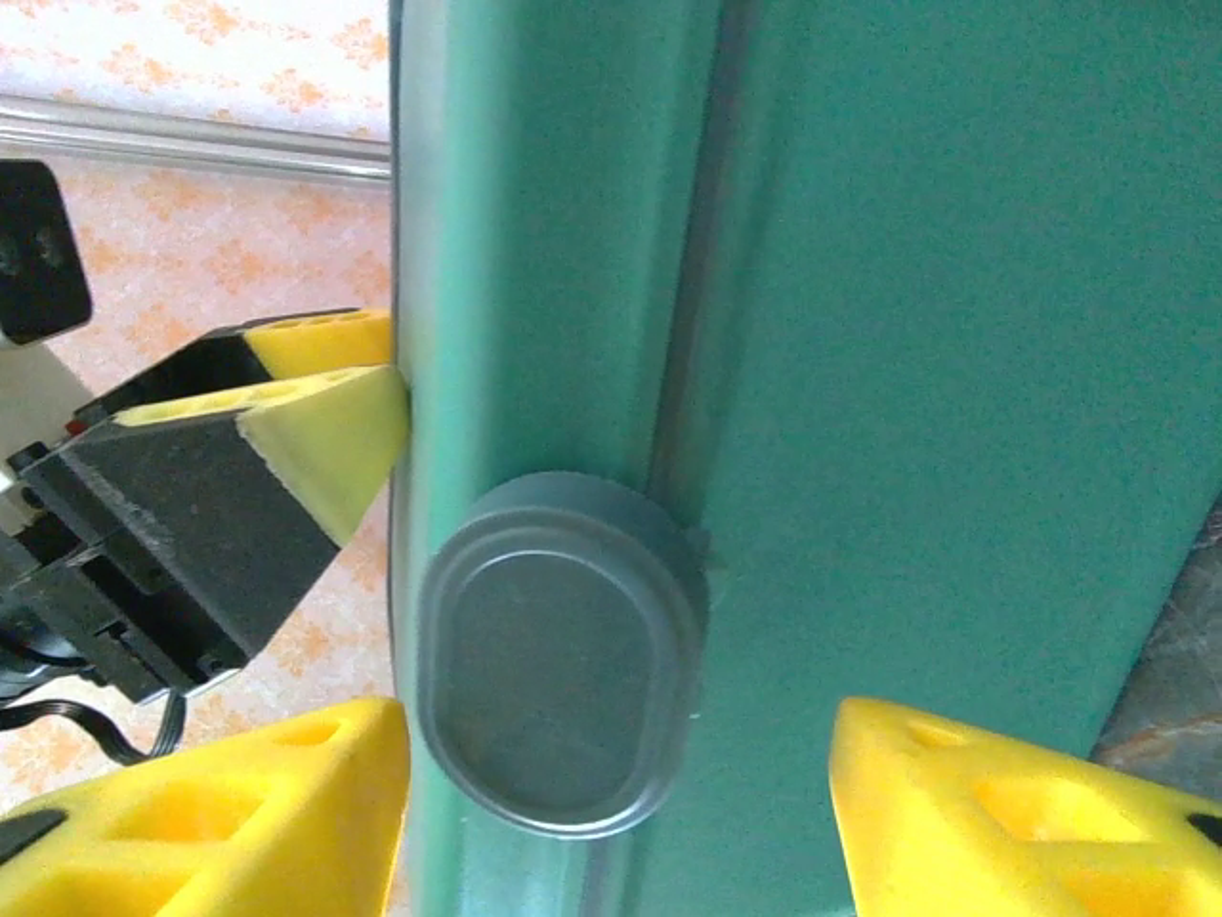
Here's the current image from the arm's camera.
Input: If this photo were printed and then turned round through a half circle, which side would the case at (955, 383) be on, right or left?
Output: Left.
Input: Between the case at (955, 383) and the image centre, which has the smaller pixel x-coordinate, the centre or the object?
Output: The centre.
